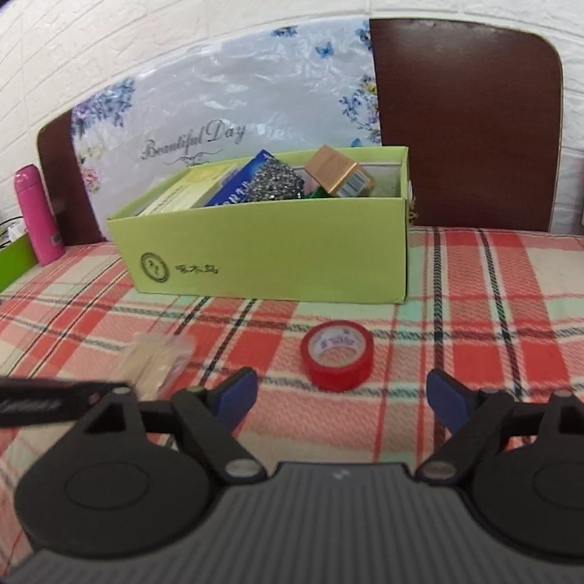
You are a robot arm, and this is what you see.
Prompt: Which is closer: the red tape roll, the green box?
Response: red tape roll

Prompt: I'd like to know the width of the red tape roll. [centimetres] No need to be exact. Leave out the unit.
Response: 5

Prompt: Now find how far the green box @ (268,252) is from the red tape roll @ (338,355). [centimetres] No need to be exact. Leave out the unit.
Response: 10

